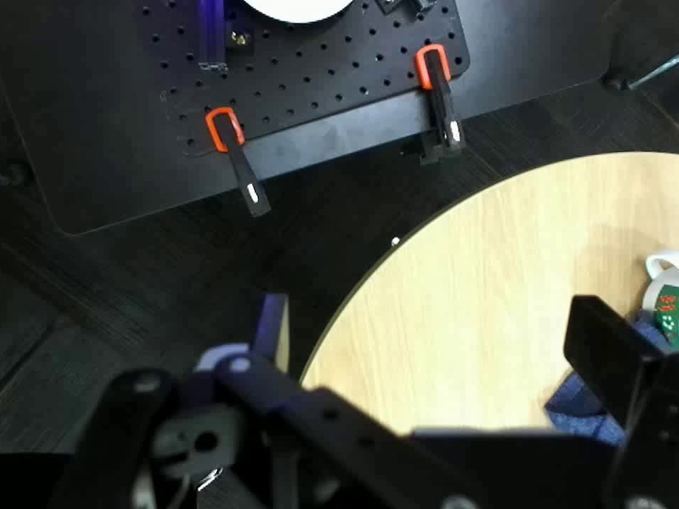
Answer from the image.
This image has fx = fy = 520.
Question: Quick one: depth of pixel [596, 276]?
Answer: It's roughly 65.6 cm from the lens.

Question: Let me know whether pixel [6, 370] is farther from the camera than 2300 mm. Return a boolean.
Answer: false

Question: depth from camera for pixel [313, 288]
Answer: It's roughly 132.1 cm from the lens.

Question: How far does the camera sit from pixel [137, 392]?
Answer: I'd say 10.2 cm.

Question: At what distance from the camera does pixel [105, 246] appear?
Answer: The camera is 125.2 cm from pixel [105, 246].

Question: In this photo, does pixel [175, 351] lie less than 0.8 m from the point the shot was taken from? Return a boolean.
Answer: false

